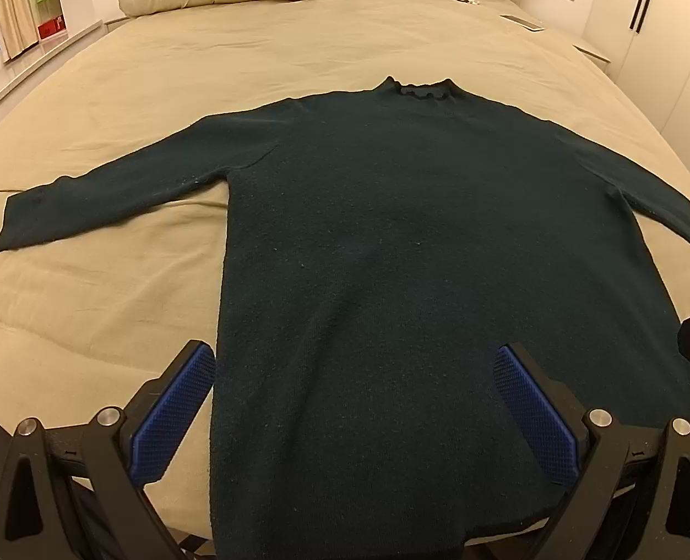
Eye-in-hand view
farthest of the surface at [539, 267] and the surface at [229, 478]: surface at [539, 267]
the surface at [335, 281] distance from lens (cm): 27.5
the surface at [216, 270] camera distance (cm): 28.0
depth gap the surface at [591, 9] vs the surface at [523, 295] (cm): 84.3
